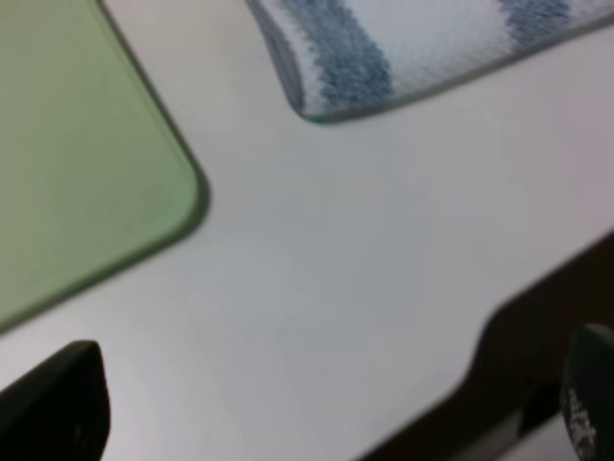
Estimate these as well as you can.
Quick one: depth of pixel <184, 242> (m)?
I'd estimate 0.362 metres.

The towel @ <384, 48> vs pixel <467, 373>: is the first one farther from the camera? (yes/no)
Yes.

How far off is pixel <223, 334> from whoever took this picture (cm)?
Around 34.0 centimetres.

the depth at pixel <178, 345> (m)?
Close to 0.338 metres.

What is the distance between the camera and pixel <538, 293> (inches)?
The depth is 13.7 inches.

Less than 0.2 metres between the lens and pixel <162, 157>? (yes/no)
No.

